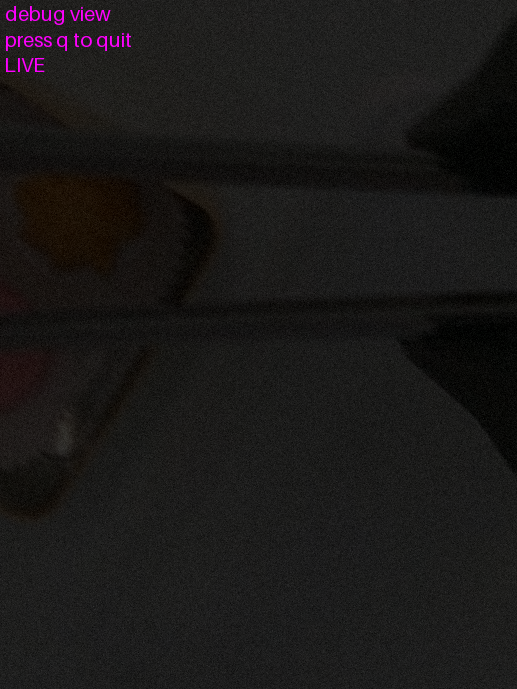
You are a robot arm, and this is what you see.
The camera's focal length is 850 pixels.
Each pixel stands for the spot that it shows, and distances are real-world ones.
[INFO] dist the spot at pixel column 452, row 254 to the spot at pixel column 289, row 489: 106 mm
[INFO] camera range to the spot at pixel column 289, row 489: 327 mm
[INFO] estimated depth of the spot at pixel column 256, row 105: 290 mm
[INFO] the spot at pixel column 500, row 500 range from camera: 331 mm
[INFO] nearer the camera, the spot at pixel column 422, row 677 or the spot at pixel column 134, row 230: The spot at pixel column 134, row 230
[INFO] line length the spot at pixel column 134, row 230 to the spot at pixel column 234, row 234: 37 mm
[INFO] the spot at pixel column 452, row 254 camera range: 305 mm
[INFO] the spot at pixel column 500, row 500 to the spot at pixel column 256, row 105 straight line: 176 mm
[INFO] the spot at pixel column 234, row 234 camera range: 301 mm
